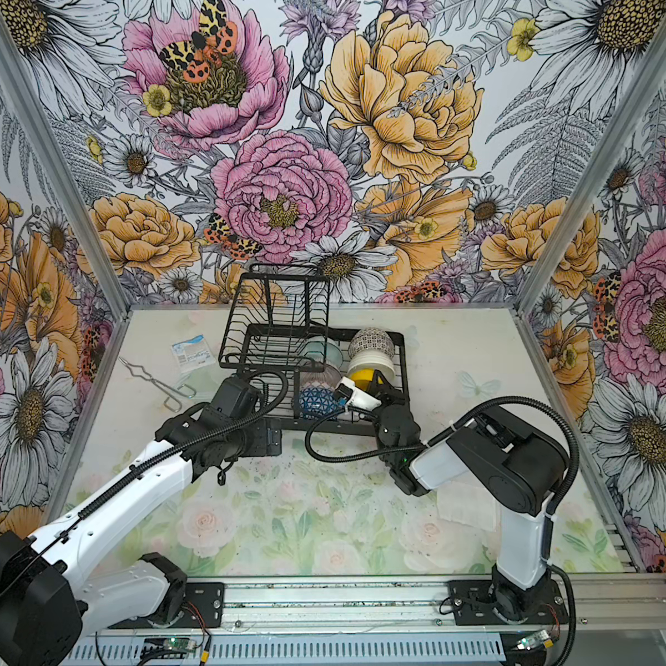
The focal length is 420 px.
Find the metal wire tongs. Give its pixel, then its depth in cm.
(184, 389), 105.8 cm
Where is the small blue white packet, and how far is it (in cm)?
(191, 353), 112.0 cm
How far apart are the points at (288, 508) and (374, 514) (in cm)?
17.6
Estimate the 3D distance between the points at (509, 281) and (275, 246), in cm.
68.6
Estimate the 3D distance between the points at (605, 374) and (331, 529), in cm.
70.2
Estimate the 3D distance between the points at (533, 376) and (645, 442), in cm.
29.3
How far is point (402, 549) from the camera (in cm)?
82.1
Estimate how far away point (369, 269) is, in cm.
118.4
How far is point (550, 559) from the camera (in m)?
0.600
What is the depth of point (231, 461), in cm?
70.7
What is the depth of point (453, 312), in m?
1.253
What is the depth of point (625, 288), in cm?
89.1
